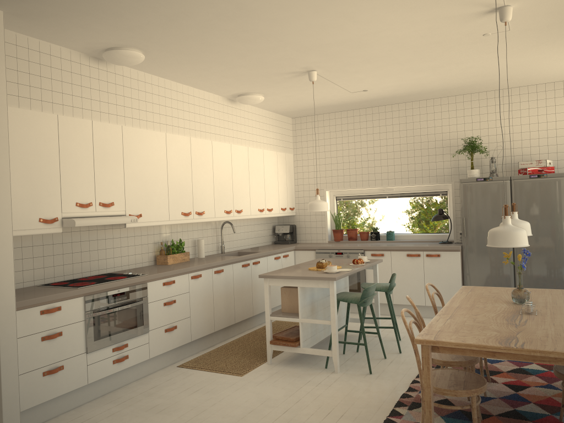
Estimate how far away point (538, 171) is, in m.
5.82
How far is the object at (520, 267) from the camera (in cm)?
342.2
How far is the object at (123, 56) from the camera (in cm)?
424.3
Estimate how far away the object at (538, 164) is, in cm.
586.6
